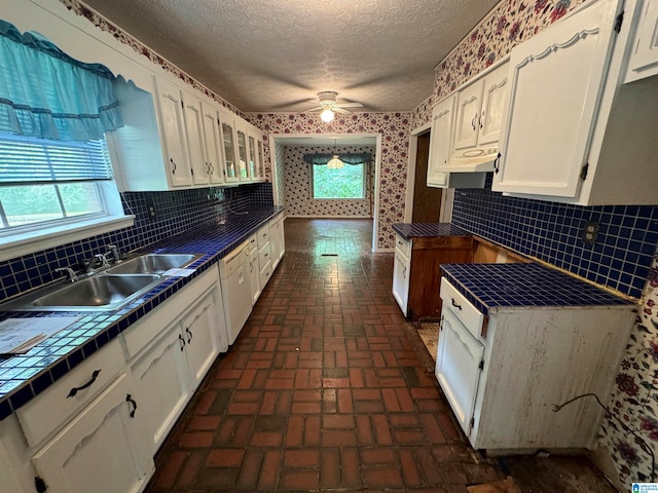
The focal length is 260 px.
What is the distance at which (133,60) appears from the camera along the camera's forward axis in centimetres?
156

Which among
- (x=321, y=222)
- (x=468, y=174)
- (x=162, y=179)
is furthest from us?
(x=321, y=222)

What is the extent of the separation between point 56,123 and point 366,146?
7.79m

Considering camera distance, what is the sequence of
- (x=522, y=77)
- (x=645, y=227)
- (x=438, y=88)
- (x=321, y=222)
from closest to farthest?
(x=645, y=227) < (x=522, y=77) < (x=438, y=88) < (x=321, y=222)

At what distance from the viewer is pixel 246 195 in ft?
15.1

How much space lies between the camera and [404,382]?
74.0 inches

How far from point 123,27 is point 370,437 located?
325 centimetres

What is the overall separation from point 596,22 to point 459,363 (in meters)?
1.61

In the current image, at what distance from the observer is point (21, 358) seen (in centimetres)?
81

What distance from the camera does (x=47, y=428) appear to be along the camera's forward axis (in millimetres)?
773

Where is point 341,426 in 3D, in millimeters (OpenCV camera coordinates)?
(76, 1074, 1557)

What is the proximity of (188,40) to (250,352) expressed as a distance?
259cm

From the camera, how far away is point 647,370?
1.11 metres

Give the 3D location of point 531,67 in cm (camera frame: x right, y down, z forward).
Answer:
(97, -86, 125)

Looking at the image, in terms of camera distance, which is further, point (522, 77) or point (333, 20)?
point (333, 20)

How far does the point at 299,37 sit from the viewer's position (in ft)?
6.81

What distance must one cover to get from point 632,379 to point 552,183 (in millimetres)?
948

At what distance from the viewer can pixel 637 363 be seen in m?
1.15

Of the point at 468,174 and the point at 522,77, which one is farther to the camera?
the point at 468,174

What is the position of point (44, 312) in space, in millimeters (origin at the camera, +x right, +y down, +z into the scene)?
(-1190, 278, 1095)

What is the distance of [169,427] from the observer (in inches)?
56.5

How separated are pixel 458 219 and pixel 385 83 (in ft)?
5.92

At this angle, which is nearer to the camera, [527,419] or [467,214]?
[527,419]
